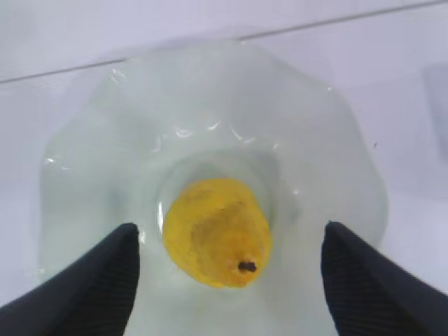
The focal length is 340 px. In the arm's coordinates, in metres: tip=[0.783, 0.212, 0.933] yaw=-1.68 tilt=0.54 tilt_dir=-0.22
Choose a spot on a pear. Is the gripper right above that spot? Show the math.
Pear: at (218, 230)
Going straight down, the gripper lands at: (219, 235)
Offset right in the image ≈ -0.001 m
Offset up in the image ≈ 0.002 m
Image right, in the arm's axes = (cos(yaw), sin(yaw)) = (cos(-1.68), sin(-1.68)) = (-0.109, -0.994)
Image up, in the arm's axes = (-sin(yaw), cos(yaw)) = (0.994, -0.109)
Move = offset right · image right + offset up · image up = -0.001 · (-0.109, -0.994) + 0.002 · (0.994, -0.109) = (0.002, 0.001) m
Target = tip + move = (0.783, 0.212) + (0.002, 0.001) = (0.785, 0.213) m
Length of the move = √(0.002² + 0.001²) = 0.002 m
Lined up (within 0.02 m)? 0.002 < 0.02, so yes
